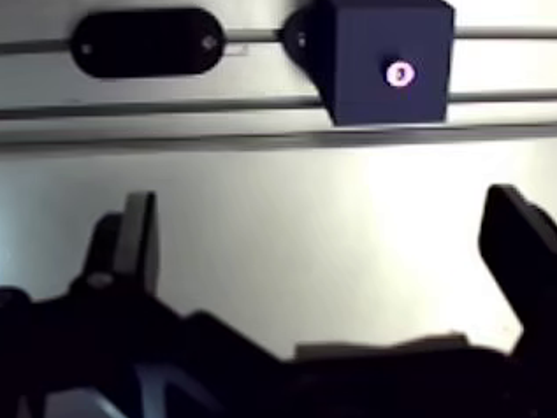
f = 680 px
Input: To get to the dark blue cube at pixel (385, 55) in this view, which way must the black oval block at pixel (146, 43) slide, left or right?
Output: Right
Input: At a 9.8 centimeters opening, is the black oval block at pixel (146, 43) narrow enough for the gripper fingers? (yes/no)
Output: Yes
